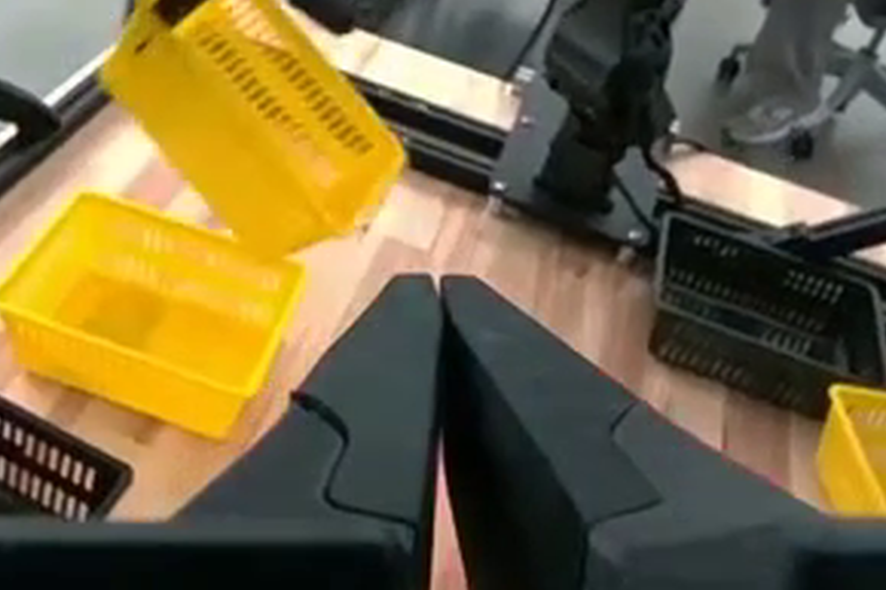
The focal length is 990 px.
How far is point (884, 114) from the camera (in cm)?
281.3
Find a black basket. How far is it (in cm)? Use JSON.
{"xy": [759, 298], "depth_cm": 73.4}
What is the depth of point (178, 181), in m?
0.718
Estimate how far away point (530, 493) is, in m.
0.069
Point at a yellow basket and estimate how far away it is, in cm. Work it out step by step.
Pixel: (148, 310)
Endpoints: (21, 263), (270, 356)
Size in pixels = sqrt((270 - 21)**2 + (356 - 263)**2) = 266 px
Physical size ~ 15.5 cm
Depth = focal length * physical size / size in pixels = 990 * 15.5 / 266 = 57.7 cm
